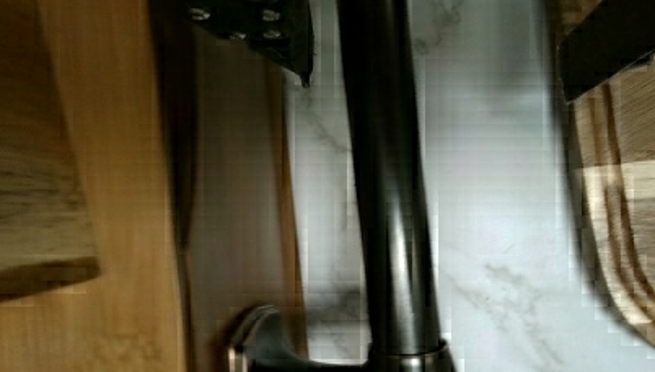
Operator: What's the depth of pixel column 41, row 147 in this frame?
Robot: around 103 mm
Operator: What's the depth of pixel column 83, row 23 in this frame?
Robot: around 111 mm
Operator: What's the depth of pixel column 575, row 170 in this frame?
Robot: around 207 mm
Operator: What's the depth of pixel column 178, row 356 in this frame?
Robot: around 109 mm
